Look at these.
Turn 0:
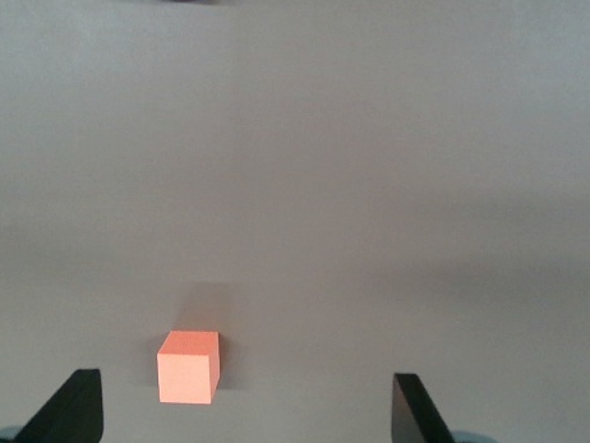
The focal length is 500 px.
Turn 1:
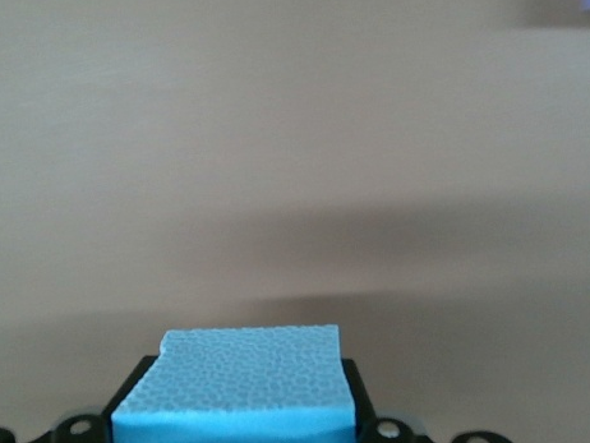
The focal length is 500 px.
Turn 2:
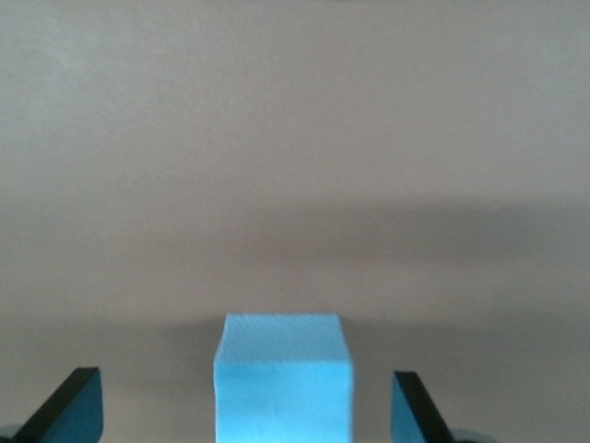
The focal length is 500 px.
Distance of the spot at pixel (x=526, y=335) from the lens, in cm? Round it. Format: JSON {"answer_cm": 27}
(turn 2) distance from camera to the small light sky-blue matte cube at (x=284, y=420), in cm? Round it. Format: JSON {"answer_cm": 21}
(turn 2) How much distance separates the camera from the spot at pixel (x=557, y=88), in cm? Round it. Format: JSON {"answer_cm": 25}
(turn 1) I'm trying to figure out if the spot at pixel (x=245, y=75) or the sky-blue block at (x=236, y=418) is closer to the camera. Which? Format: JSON {"answer": "sky-blue block at (x=236, y=418)"}
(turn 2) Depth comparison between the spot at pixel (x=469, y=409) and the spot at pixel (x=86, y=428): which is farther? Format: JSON {"answer": "spot at pixel (x=469, y=409)"}
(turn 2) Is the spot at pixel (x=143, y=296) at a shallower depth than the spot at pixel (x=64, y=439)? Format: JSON {"answer": false}
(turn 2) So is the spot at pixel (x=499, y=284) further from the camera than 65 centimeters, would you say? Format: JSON {"answer": false}
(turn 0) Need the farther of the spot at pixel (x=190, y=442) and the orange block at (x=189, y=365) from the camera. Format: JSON {"answer": "spot at pixel (x=190, y=442)"}
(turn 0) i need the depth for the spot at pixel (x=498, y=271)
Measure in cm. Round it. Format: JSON {"answer_cm": 59}
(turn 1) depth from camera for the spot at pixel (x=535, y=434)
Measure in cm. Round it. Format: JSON {"answer_cm": 29}
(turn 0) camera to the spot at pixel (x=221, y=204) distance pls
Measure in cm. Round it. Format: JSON {"answer_cm": 57}
